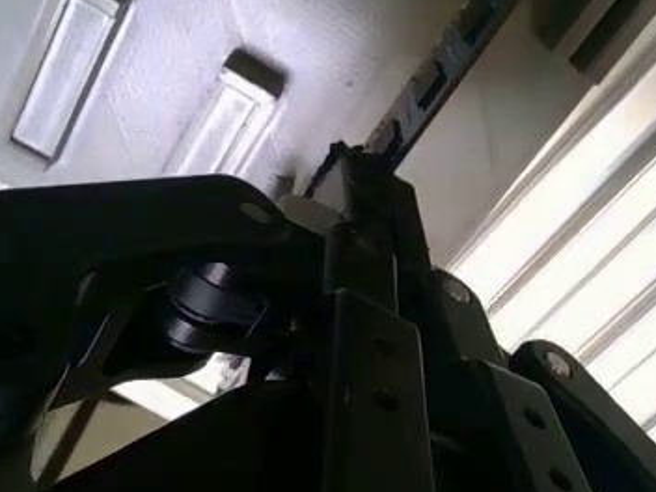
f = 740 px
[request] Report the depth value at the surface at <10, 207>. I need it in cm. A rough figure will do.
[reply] Roughly 9 centimetres.
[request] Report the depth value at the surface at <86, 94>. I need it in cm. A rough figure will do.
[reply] Roughly 21 centimetres.
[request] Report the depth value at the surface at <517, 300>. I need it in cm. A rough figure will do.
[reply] Roughly 25 centimetres.
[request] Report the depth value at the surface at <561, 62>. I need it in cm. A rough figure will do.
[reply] Roughly 20 centimetres.
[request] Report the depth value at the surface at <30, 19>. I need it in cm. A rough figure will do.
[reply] Roughly 20 centimetres.
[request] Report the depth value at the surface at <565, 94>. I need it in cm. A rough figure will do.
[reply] Roughly 20 centimetres.
